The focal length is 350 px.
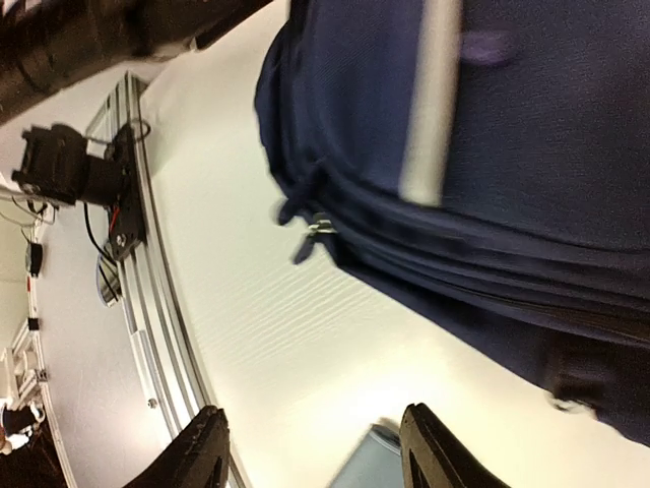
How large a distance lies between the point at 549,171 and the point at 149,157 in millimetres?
453

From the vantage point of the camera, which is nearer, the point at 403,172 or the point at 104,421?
the point at 403,172

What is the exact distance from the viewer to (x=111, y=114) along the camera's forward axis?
48.3cm

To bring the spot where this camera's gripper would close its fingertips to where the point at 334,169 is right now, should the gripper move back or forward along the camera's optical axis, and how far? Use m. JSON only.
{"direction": "forward", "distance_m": 0.036}

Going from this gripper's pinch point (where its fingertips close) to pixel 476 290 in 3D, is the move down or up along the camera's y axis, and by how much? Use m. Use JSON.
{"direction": "up", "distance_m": 0.035}

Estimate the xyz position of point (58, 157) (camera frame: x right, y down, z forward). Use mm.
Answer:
(-285, -96, 304)

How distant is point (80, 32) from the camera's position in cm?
11.2

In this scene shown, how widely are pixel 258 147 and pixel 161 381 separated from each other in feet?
0.867

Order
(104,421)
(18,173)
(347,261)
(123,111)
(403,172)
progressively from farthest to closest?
1. (123,111)
2. (104,421)
3. (18,173)
4. (347,261)
5. (403,172)

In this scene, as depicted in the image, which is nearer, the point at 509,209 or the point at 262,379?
the point at 509,209

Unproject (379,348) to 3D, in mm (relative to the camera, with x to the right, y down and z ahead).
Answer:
(43, 72, 235)

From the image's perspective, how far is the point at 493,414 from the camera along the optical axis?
0.188m

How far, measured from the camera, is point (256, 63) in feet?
1.120

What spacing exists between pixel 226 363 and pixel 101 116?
0.483m

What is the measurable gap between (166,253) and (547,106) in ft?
1.232

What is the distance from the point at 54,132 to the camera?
299 mm

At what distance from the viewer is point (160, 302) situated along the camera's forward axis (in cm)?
34.5

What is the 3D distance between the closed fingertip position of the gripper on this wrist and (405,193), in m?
0.074

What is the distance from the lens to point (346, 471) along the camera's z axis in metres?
0.216

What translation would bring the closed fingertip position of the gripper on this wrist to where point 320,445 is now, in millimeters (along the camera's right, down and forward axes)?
(0, 106, 150)

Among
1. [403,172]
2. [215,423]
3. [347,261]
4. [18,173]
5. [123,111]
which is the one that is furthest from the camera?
[123,111]

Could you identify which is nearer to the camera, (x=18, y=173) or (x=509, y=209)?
(x=509, y=209)

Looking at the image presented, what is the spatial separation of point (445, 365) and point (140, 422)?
0.356 meters

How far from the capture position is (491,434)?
186mm

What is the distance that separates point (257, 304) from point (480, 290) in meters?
0.210

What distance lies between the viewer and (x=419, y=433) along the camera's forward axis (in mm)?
78

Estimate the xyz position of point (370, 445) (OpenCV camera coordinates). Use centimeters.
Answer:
(3.6, 13.8, 21.2)
